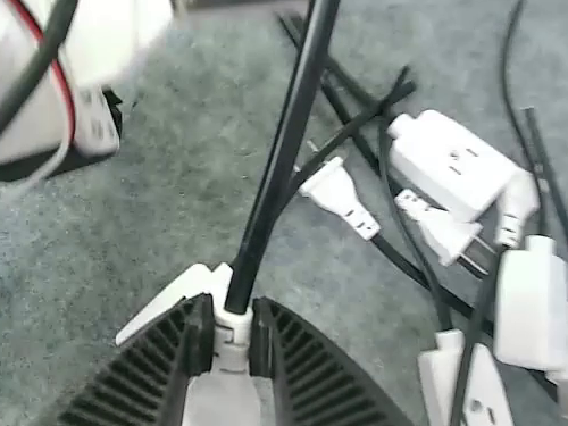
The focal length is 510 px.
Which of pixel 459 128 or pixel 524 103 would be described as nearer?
pixel 459 128

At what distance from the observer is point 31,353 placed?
0.737 feet

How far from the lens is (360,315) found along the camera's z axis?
243 mm

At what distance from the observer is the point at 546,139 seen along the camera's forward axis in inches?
10.64

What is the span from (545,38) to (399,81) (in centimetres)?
8.9

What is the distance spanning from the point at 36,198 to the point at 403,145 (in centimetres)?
17.3

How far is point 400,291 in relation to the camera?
0.811 ft

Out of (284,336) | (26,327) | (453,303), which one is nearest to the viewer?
(284,336)

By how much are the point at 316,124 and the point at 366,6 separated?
7.1 cm

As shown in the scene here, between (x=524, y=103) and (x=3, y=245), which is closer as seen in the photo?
(x=3, y=245)

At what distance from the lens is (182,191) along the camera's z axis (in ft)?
0.802

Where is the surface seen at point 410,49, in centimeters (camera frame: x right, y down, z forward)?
(6.6, -8.5, 27.2)

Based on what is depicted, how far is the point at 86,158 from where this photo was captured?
16.5cm

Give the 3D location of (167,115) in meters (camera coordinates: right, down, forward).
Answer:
(-0.057, -0.048, 0.251)

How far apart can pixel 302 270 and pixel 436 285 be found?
0.063 metres

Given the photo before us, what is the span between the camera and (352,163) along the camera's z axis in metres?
0.256

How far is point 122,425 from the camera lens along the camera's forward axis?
84 millimetres

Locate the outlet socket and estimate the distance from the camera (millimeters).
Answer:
(452,164), 236 millimeters
